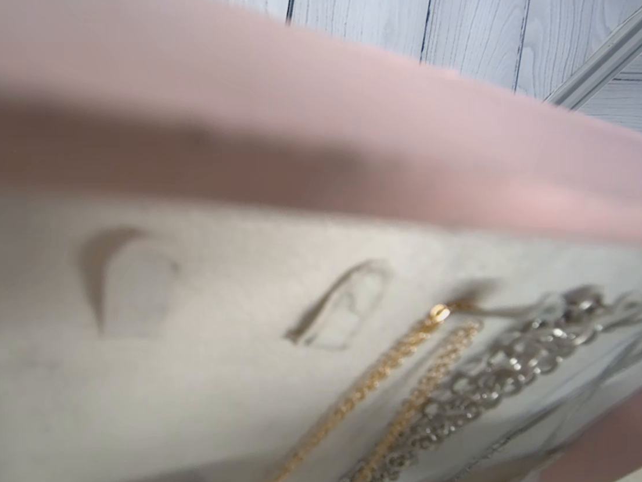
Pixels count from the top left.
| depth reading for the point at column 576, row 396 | 133 millimetres |
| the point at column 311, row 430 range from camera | 87 millimetres |
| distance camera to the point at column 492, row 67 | 548 millimetres |
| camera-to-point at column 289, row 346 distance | 69 millimetres |
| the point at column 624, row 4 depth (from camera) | 571 millimetres |
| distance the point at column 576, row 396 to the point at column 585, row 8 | 553 millimetres |
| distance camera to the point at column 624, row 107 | 631 millimetres |
